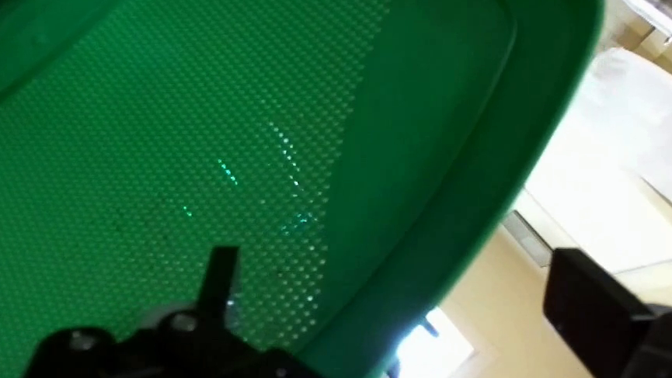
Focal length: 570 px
how far away is the spot at pixel <492, 106> from the camera in this shot
[centimetres] Roughly is fine. Tell me briefly.
I'd say 19 cm.

From where this photo was taken, how far away is the spot at pixel <258, 168> (centimetres)? Roughly is fine. Tell me briefly.
Close to 20 cm.

What depth would a depth sensor at the camera report for the spot at pixel <600, 189> (centimetres)? Roughly is fine. Tell me briefly.
318 cm or so.

Looking at this photo, is the spot at pixel <607, 226> farther from the camera than the spot at pixel <207, 19>?
Yep.

In three-dimensional space, how far apart are the spot at pixel <258, 168> and the spot at pixel <492, 106> (centimetres)? Roughly is fine. Tell me briefly.
They're about 8 cm apart.

Report the depth value at the spot at pixel <424, 71>. [centimetres] Roughly is fine. Tell me briefly.
20 cm, roughly.

Find the distance between the spot at pixel <47, 274> and the camera. [centimetres] Roughly is fine. Tell me briefly.
About 20 cm.

